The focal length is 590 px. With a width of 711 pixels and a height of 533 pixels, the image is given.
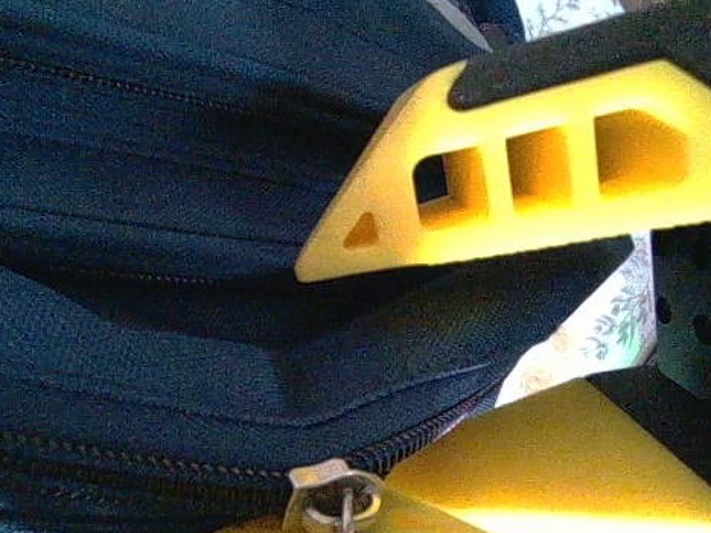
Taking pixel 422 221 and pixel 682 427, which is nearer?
pixel 422 221

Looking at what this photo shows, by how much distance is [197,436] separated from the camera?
3.08 inches

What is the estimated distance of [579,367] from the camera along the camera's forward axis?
403 mm

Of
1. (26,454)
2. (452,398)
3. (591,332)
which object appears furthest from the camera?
(591,332)

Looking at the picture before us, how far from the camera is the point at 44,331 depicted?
0.078 metres

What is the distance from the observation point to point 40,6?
9.7cm

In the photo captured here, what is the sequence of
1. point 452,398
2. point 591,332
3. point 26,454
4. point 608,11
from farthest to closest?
point 608,11 → point 591,332 → point 452,398 → point 26,454

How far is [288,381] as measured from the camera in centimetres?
8.8

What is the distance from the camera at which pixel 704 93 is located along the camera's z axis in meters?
0.071

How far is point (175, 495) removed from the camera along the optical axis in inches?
3.01

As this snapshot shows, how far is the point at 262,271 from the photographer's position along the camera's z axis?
0.109 metres

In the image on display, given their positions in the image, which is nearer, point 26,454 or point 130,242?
point 26,454

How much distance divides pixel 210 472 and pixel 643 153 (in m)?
0.071

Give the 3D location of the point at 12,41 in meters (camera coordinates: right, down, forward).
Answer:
(-0.056, -0.037, 0.097)

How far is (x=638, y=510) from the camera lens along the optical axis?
0.090m

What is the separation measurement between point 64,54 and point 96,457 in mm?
67

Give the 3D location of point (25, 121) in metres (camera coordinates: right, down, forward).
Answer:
(-0.056, -0.025, 0.100)

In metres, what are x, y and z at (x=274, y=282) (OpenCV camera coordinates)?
(-0.015, 0.003, 0.111)

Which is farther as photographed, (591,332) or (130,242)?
(591,332)

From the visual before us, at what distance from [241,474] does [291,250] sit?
1.72 inches

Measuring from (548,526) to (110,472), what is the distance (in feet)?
0.217

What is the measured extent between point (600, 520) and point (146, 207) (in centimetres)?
8.9
